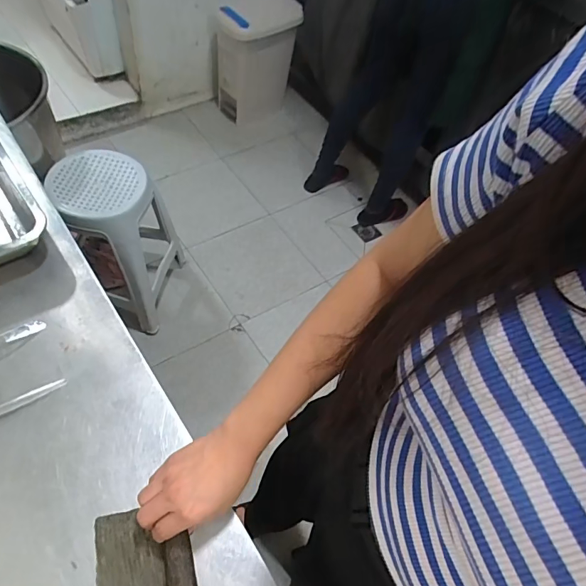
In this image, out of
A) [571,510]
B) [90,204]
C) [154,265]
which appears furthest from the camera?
[154,265]

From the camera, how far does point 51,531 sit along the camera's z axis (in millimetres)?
389

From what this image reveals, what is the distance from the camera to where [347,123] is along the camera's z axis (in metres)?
1.716

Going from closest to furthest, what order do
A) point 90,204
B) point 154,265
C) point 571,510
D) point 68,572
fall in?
point 571,510, point 68,572, point 90,204, point 154,265

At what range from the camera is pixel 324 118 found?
93.25 inches

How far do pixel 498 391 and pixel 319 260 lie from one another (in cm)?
158.2

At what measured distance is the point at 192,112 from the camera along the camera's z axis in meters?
2.169

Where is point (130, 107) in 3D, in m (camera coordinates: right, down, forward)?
(-0.760, -0.844, 2.028)

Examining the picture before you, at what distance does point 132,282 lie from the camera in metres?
1.253

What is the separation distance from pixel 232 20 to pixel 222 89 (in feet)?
0.854

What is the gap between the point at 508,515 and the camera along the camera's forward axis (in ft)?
0.523

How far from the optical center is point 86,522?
0.401 meters

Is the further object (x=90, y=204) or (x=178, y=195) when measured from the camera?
(x=178, y=195)

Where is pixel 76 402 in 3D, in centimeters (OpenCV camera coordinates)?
(-25.4, 12.8, 46.8)

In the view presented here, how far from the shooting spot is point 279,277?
5.442 feet

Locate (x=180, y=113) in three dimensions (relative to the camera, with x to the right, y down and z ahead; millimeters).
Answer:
(-552, -852, 2141)

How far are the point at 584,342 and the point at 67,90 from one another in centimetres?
225.6

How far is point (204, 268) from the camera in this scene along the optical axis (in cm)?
164.1

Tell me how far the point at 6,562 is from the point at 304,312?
1.276m

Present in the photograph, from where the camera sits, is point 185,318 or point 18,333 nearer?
point 18,333

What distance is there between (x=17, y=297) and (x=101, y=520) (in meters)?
0.319

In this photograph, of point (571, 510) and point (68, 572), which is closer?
point (571, 510)

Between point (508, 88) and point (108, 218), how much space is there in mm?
1372
